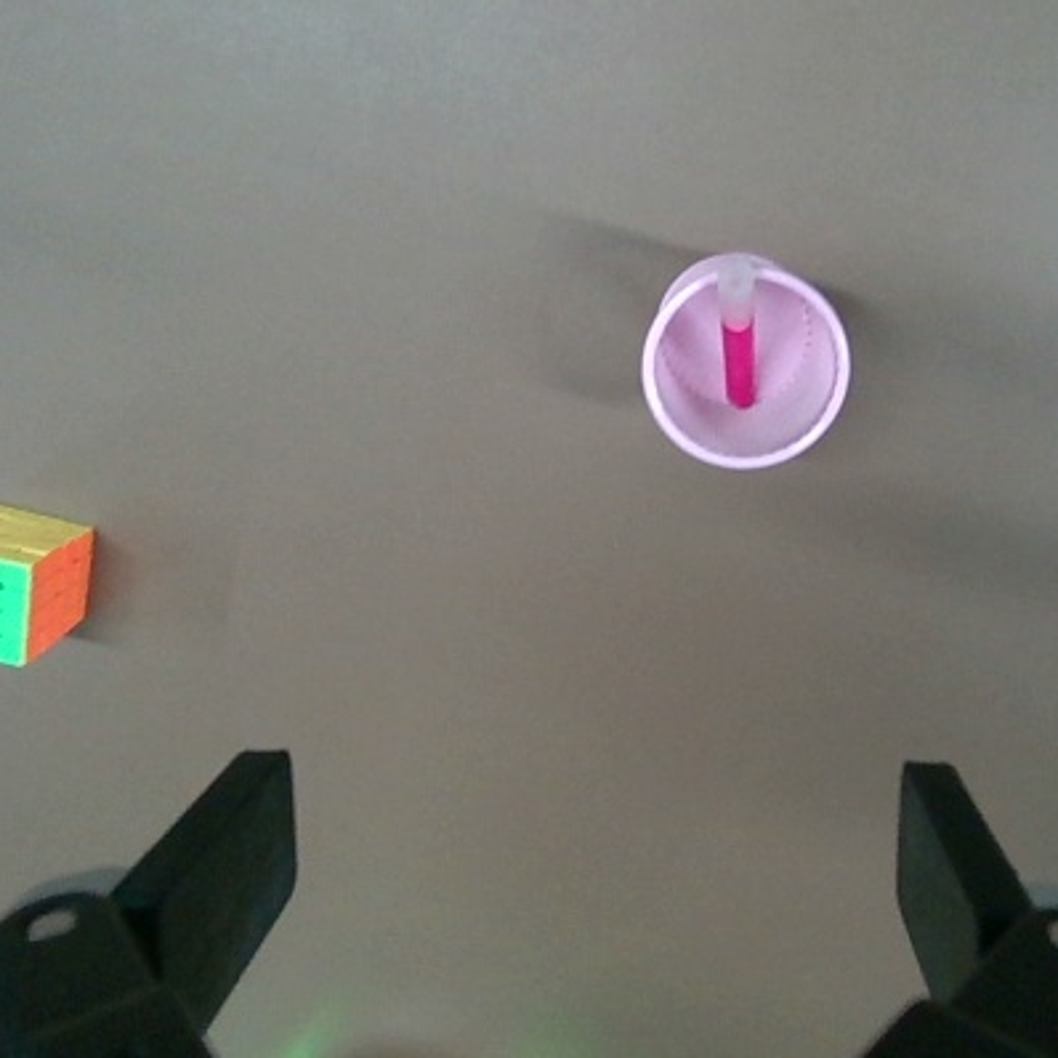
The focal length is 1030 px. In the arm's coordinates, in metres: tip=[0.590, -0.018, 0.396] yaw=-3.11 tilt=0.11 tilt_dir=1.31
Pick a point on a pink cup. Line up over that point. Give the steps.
Pink cup: at (687, 421)
Where the gripper would land: (666, 403)
Error right in the image ≈ 0.011 m
Error up in the image ≈ 0.002 m
Image right, in the arm's axes = (cos(yaw), sin(yaw)) = (cos(-3.11), sin(-3.11)) = (-1.000, -0.032)
Image up, in the arm's axes = (-sin(yaw), cos(yaw)) = (0.032, -1.000)
Move = error right × image right + error up × image up = 0.011 × (-1.000, -0.032) + 0.002 × (0.032, -1.000) = (-0.011, -0.002) m
Target = tip + move = (0.590, -0.018) + (-0.011, -0.002) = (0.579, -0.020) m
Distance to move = √((-0.011)² + (-0.002)²) = 0.011 m
Already lined up (within 0.02 m)? 0.011 < 0.02, so yes
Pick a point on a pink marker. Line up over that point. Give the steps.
Pink marker: at (740, 272)
Where the gripper would land: (666, 403)
Error right in the image ≈ 0.035 m
Error up in the image ≈ 0.073 m
Image right, in the arm's axes = (cos(yaw), sin(yaw)) = (cos(-3.11), sin(-3.11)) = (-1.000, -0.032)
Image up, in the arm's axes = (-sin(yaw), cos(yaw)) = (0.032, -1.000)
Move = error right × image right + error up × image up = 0.035 × (-1.000, -0.032) + 0.073 × (0.032, -1.000) = (-0.033, -0.074) m
Target = tip + move = (0.590, -0.018) + (-0.033, -0.074) = (0.557, -0.092) m
Distance to move = √((-0.033)² + (-0.074)²) = 0.081 m
Already lined up (within 0.02 m)? 0.081 ≥ 0.02, so no
